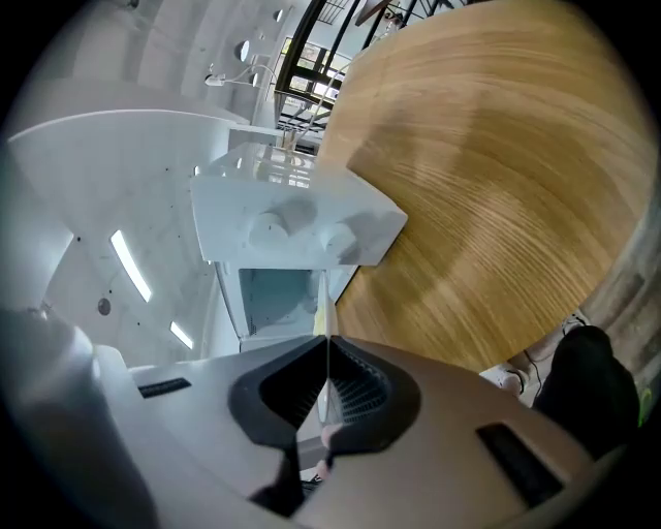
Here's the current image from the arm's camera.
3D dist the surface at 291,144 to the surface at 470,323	205.4 cm
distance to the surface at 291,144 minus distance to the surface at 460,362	136.1 cm
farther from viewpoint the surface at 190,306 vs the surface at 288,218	the surface at 190,306
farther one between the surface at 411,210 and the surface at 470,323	the surface at 411,210
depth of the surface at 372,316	28.1 cm
